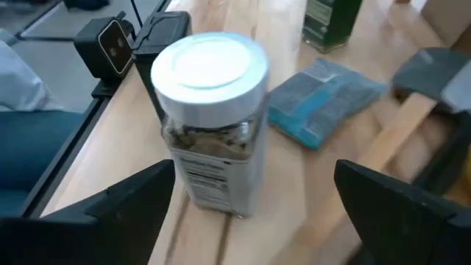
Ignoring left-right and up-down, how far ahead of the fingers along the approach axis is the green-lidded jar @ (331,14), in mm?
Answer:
About 165 millimetres
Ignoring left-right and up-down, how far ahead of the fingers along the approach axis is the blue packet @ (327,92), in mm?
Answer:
About 103 millimetres
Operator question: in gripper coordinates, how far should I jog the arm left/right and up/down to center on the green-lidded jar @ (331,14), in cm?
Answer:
8.5 centimetres to the right, then 8.2 centimetres up
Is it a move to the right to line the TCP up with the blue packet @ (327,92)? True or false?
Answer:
True
